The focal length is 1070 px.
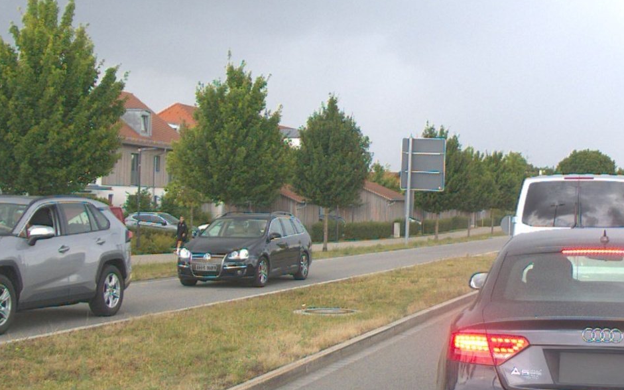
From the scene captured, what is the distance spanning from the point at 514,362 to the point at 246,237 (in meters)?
18.2

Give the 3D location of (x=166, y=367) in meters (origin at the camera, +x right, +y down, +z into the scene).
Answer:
(-1.30, 1.48, 9.71)

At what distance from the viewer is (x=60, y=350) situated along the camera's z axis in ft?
35.1

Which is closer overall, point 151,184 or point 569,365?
point 569,365

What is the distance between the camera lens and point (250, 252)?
21351 mm

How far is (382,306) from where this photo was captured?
16.1 m

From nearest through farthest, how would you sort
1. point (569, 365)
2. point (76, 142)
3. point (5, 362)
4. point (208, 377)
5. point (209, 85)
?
point (569, 365), point (208, 377), point (5, 362), point (76, 142), point (209, 85)

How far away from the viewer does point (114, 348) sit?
10.9m

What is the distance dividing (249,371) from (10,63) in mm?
19417

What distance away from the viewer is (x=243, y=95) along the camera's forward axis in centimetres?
3850

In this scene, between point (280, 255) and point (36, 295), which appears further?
point (280, 255)

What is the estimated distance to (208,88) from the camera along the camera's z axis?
130 ft

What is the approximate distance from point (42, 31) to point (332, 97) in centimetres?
2532

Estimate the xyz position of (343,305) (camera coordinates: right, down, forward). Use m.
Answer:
(0.51, 1.66, 16.87)

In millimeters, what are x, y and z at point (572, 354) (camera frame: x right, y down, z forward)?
(1250, 729, 5080)

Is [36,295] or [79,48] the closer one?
[36,295]

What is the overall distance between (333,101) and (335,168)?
11.3 ft

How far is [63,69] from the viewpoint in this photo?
27833mm

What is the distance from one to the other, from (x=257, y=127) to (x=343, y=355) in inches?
1080

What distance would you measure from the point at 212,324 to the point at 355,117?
126 feet

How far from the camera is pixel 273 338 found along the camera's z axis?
1211cm

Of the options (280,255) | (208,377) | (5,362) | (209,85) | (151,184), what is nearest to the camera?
(208,377)

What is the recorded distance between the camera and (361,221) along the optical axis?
77.5 m
